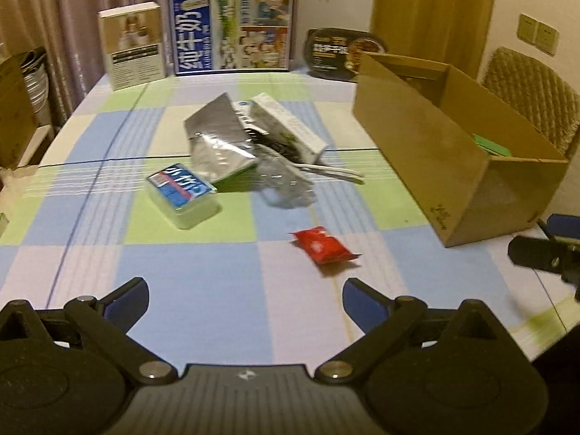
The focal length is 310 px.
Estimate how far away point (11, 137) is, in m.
0.953
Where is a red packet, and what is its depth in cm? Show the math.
Pixel: (324, 244)
Endpoints: (312, 260), (332, 235)
Size in the image = sqrt((332 - 312)**2 + (260 - 235)**2) = 32 px
True size ~ 3.1 cm
Depth = focal length * true size / size in the image = 310 * 3.1 / 32 = 30.0 cm
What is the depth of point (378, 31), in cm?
74.3
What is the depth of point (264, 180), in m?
0.354
